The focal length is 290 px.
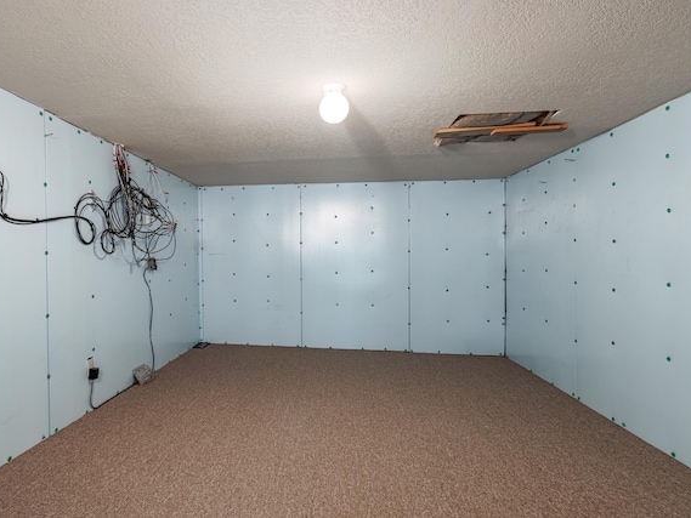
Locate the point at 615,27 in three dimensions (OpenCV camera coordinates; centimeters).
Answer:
(96, -82, 100)

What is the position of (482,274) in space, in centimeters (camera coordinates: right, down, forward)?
(156, 18, 323)

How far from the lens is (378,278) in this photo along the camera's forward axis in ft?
11.1

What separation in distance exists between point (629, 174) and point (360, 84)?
175cm

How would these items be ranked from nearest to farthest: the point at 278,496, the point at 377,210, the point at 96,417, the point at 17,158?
the point at 278,496
the point at 17,158
the point at 96,417
the point at 377,210

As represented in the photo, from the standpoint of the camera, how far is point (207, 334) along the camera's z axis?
365cm

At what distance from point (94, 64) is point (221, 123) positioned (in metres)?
0.64

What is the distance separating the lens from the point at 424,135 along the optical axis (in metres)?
2.01

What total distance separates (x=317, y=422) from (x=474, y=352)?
211 centimetres

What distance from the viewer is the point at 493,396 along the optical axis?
7.37 feet

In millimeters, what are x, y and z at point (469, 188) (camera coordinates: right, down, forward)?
(1415, -801, 3244)

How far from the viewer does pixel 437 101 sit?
5.07 ft

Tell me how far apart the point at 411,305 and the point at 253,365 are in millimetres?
1823

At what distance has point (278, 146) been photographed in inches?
88.7

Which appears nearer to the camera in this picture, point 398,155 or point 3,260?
point 3,260

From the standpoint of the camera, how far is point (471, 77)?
1.32 meters

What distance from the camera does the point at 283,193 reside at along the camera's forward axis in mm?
3527

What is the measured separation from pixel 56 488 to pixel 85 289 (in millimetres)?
1167

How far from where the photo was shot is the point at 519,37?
106 cm

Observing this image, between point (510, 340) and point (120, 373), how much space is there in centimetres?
365

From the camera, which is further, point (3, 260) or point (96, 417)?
point (96, 417)

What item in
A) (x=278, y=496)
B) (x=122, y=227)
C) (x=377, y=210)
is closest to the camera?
(x=278, y=496)
